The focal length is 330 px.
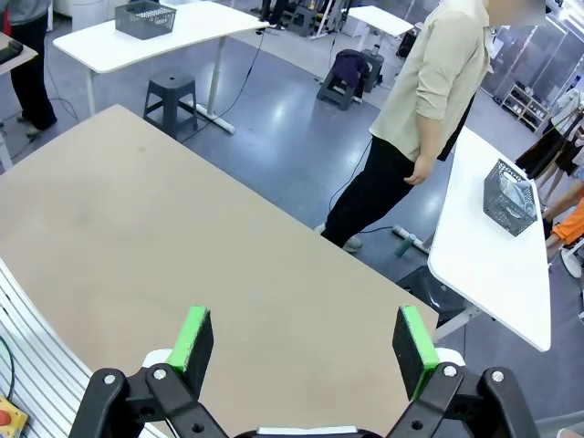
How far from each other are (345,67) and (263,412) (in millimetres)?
3055

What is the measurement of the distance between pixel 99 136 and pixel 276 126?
1958 millimetres

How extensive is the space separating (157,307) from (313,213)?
5.333ft

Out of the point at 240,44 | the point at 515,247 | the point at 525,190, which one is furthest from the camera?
the point at 240,44

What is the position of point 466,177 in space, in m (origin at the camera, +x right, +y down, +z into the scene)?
(0.760, -0.210, 1.311)

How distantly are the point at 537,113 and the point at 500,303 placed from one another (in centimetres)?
668.8

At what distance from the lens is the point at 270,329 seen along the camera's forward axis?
66.5 centimetres

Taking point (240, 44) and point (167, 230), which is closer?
point (167, 230)

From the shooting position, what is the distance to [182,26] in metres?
1.51

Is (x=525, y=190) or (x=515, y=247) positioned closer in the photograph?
(x=515, y=247)

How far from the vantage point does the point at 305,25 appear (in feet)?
13.75

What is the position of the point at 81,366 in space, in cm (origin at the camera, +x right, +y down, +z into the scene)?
(-48.5, 32.3, 60.2)

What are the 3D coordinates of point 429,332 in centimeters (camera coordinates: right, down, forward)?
(34.6, 27.3, 76.7)

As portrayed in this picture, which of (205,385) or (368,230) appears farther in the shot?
(368,230)

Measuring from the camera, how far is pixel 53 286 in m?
0.56

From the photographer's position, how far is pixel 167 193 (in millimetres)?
802

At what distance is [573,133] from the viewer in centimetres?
250.8

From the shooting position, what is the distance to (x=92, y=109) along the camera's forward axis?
142.7 centimetres

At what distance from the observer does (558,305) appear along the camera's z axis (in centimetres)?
237.3

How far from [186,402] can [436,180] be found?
3177 millimetres

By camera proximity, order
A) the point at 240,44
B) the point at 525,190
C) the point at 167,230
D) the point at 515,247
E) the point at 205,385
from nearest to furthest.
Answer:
the point at 205,385 < the point at 167,230 < the point at 515,247 < the point at 525,190 < the point at 240,44

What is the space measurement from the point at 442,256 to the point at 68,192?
1083 millimetres

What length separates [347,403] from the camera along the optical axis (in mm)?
604
